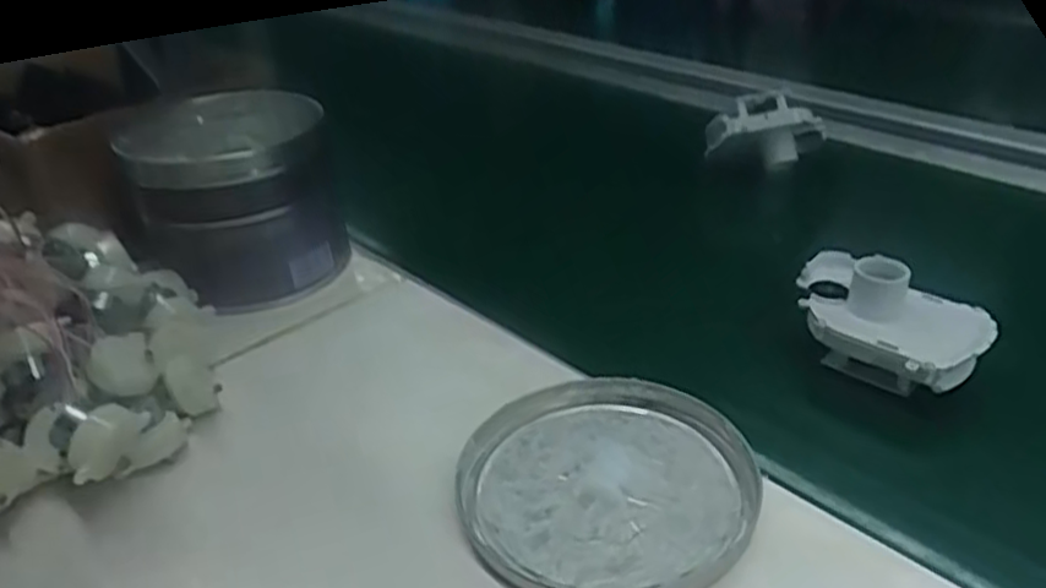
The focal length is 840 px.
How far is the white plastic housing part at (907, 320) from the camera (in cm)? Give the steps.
Opposite edges: (796, 280), (974, 369)
Real span ~ 10.6 cm
Span in the image = sqrt((974 - 796)**2 + (369 - 280)**2) = 199 px
Depth = focal length * real span / span in the image = 840 * 10.6 / 199 = 44.7 cm
